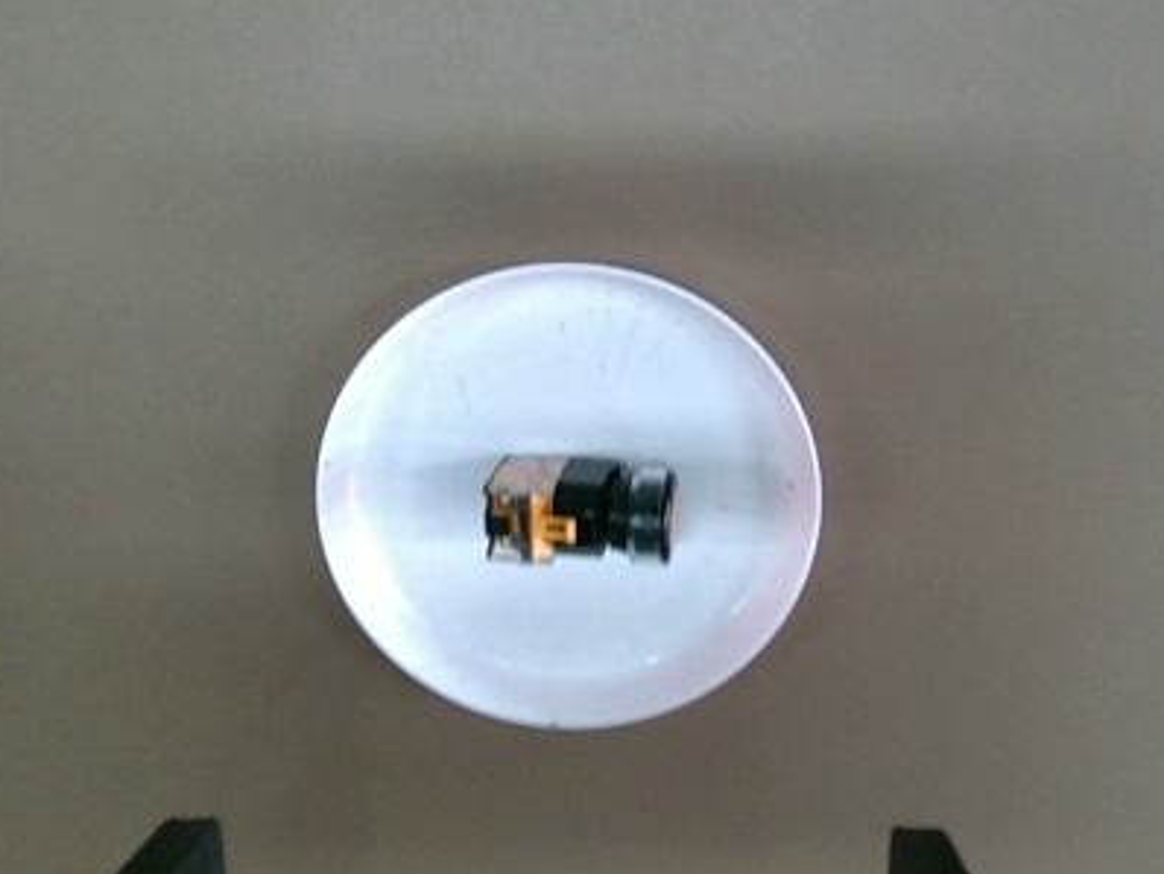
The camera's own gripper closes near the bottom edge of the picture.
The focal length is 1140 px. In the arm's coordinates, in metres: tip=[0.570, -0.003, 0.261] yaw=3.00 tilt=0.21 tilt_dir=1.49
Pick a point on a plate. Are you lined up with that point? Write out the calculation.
Plate: pixel (548, 358)
Going straight down, the gripper lands at: (595, 377)
Gap right in the picture ≈ -0.016 m
Gap up in the picture ≈ 0.008 m
Picture right, in the arm's axes = (cos(yaw), sin(yaw)) = (cos(3.00), sin(3.00)) = (-0.990, 0.141)
Picture up, in the arm's axes = (-sin(yaw), cos(yaw)) = (-0.141, -0.990)
Move = gap right * picture right + gap up * picture up = -0.016 * (-0.990, 0.141) + 0.008 * (-0.141, -0.990) = (0.015, -0.010) m
Target = tip + move = (0.570, -0.003) + (0.015, -0.010) = (0.585, -0.013) m
Distance to move = sqrt(0.015^2 + (-0.010)^2) = 0.018 m
Lined up (within 0.02 m)? 0.018 < 0.02, so yes
